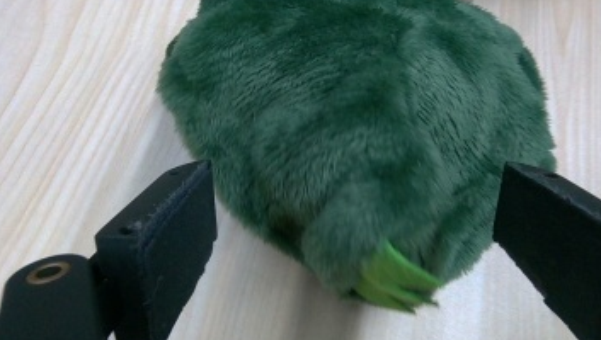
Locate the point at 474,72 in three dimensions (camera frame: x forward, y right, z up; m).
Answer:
(0.120, 0.059, 0.033)

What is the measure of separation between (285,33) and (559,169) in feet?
0.518

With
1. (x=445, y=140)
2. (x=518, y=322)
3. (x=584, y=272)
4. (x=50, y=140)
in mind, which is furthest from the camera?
(x=50, y=140)

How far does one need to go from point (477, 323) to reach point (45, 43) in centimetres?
26.2

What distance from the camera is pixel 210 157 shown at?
0.133 m

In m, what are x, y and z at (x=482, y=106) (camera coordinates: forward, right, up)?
(0.119, 0.061, 0.021)

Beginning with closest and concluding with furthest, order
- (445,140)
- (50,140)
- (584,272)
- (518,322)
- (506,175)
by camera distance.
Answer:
(584,272) → (506,175) → (445,140) → (518,322) → (50,140)

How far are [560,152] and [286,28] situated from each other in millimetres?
160

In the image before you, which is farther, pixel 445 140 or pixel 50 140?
pixel 50 140

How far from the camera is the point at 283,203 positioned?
0.376 ft

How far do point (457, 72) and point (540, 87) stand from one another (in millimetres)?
47

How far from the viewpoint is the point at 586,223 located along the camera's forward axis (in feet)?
0.219

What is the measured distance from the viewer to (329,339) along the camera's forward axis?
0.157 metres

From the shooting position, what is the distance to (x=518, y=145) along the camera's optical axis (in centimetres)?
12.4

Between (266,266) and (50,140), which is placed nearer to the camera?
(266,266)

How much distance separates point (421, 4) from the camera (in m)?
0.129

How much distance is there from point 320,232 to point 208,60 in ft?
0.228

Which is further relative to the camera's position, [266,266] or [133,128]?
[133,128]

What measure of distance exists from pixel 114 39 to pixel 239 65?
0.409 feet

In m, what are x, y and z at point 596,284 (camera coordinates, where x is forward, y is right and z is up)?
(0.066, 0.055, -0.021)

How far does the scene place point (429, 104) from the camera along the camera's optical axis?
0.361ft

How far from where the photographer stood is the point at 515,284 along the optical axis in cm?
16.4

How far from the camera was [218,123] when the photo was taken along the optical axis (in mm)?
128
